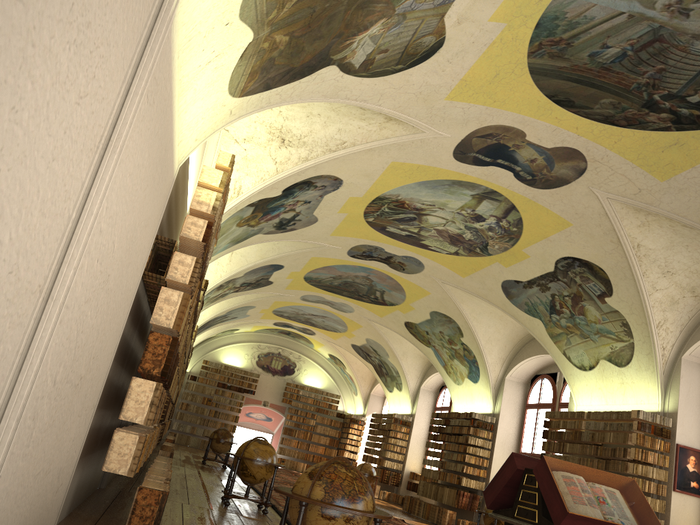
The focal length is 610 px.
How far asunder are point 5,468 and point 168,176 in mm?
3763

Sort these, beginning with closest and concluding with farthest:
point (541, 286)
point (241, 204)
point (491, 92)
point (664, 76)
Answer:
point (664, 76)
point (491, 92)
point (241, 204)
point (541, 286)

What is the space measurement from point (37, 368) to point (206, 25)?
311cm

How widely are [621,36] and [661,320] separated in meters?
7.64

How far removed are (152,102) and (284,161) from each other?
23.1ft

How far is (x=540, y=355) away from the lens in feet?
63.9

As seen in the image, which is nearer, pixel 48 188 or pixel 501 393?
pixel 48 188

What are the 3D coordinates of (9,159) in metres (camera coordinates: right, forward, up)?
(-1.37, 2.44, 0.46)

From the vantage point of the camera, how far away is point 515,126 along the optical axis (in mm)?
10534

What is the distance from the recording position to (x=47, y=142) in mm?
2806

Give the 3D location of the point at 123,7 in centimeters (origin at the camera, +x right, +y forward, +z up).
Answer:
(-125, 335, 148)

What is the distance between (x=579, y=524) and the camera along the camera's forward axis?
6340 millimetres

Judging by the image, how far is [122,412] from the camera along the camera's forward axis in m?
6.84

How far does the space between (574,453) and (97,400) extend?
12.3m

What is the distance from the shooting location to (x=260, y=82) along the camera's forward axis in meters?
7.26

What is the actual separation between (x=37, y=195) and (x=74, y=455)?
388 cm

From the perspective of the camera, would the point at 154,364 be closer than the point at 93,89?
No

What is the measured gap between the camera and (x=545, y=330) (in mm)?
17033

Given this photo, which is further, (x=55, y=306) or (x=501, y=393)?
(x=501, y=393)

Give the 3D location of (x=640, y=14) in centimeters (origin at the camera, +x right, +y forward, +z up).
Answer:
(366, 762, 327)

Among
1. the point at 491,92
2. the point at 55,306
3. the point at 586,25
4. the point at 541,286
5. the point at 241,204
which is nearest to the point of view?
the point at 55,306

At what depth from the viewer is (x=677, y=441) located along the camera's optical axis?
43.3ft

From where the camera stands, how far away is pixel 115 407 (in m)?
9.16
